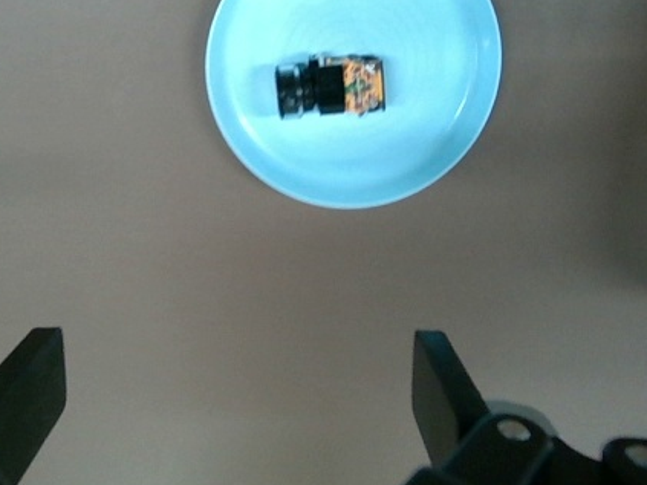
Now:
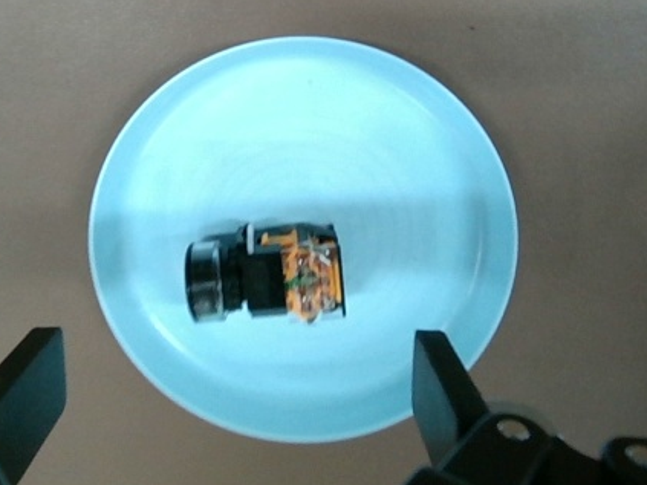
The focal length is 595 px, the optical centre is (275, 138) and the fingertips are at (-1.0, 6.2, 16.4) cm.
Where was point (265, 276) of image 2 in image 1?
[331, 82]
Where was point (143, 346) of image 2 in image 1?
[243, 146]
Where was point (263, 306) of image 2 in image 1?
[329, 105]
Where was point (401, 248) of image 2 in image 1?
[421, 67]
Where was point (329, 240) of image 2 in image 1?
[373, 59]
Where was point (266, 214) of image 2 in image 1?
[327, 48]
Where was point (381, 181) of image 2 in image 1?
[407, 21]
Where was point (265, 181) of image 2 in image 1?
[326, 23]
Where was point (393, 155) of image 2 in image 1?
[416, 2]
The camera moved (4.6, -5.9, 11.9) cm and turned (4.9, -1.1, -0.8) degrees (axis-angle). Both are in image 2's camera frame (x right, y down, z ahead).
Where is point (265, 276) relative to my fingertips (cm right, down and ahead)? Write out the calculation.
Same point in image 1: (331, 82)
Lens distortion: small
With the camera's turn undone = (331, 82) rotated by (-4.9, 1.1, 0.8) degrees = (343, 134)
Shift in y = 134 - 276 = -142 px
Pixels from centre = 134 - 138 = -4 px
Depth = (focal length · move down - pixels from centre · move ahead) / shift = (595 · (-5.9) - (-4) · 11.9) / (-142) = (-3510.5 - (-47.6)) / (-142) = -3462.9 / (-142) = 24.4 cm
Right of the camera = (x - centre x) · depth / focal length = (265 - 275) · 24.4 / 595 = -0.4 cm
Down from the camera = (y - centre y) · depth / focal length = (276 - 138) · 24.4 / 595 = 5.7 cm
From the fingertips = (right, down, depth) - fingertips = (-0.4, 5.7, 24.4) - (-1.0, 6.2, 16.4) = (0.6, -0.5, 8.0) cm
Between the fingers? no
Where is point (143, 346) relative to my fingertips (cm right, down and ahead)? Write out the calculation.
Same point in image 1: (243, 146)
Lens distortion: small
With the camera's turn undone = (243, 146) rotated by (-4.9, 1.1, 0.8) degrees = (254, 197)
Shift in y = 197 - 346 = -149 px
Pixels from centre = 197 - 138 = 59 px
Depth = (focal length · move down - pixels from centre · move ahead) / shift = (595 · (-5.9) - 59 · 11.9) / (-149) = (-3510.5 - 702.1) / (-149) = -4212.6 / (-149) = 28.3 cm
Right of the camera = (x - centre x) · depth / focal length = (143 - 275) · 28.3 / 595 = -6.3 cm
Down from the camera = (y - centre y) · depth / focal length = (346 - 138) · 28.3 / 595 = 9.9 cm
From the fingertips = (right, down, depth) - fingertips = (-6.3, 9.9, 28.3) - (-1.0, 6.2, 16.4) = (-5.3, 3.7, 11.9) cm
Between the fingers? no
